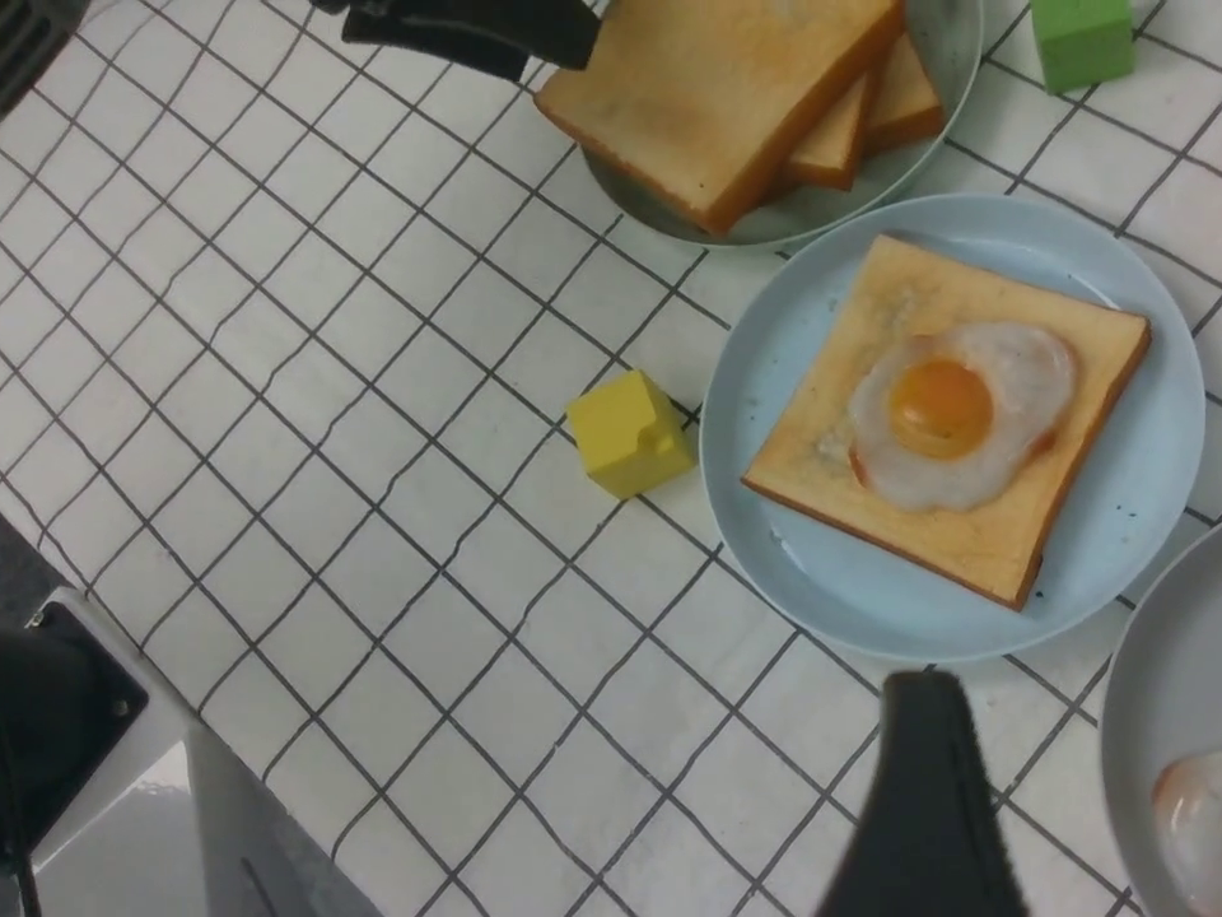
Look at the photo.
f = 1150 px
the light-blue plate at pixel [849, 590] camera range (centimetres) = 44.2
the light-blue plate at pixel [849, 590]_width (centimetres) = 18.7
